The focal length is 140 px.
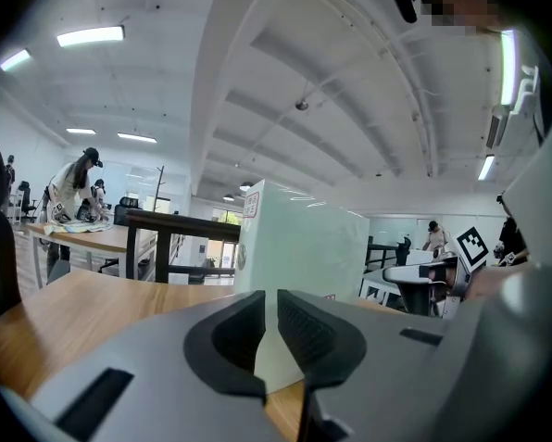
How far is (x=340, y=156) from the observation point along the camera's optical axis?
14.867 ft

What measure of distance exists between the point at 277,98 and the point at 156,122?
383.8 cm

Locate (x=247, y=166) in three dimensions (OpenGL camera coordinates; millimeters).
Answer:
(-1249, 2439, -5935)

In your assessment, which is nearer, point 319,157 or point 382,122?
point 382,122

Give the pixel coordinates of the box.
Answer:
(300, 246)

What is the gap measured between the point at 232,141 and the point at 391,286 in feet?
16.95

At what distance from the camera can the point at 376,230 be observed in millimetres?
6291

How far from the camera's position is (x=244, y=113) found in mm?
3108

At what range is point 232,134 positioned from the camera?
13.397 ft

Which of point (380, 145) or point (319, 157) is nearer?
point (380, 145)

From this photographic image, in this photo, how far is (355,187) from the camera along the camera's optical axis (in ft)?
19.86

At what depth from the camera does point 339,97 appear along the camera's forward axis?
2.17m

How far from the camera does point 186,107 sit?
2.77 metres

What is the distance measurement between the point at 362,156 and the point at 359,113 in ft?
6.57

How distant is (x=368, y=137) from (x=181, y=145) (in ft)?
19.36

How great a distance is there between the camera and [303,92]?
7.590 feet

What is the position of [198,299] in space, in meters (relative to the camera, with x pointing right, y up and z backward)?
(-0.263, -0.271, -0.406)

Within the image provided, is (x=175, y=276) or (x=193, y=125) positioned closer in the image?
(x=193, y=125)
